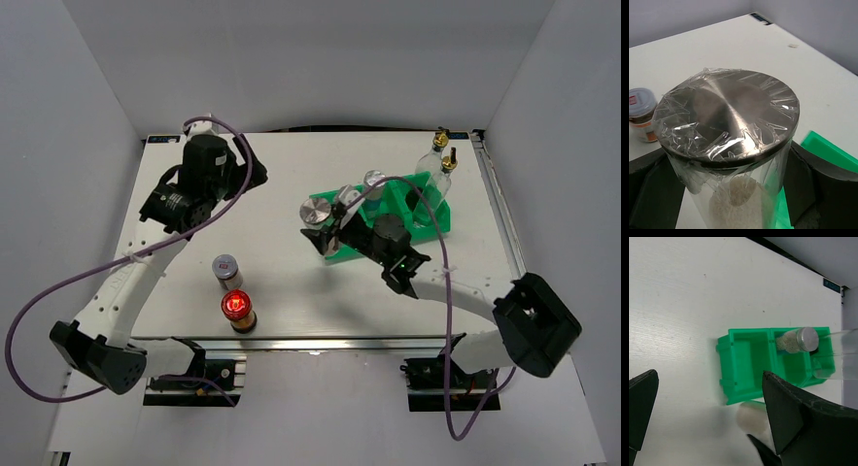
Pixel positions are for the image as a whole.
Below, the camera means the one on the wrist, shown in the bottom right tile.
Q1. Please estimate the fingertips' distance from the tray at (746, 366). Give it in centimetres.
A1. 38.5 centimetres.

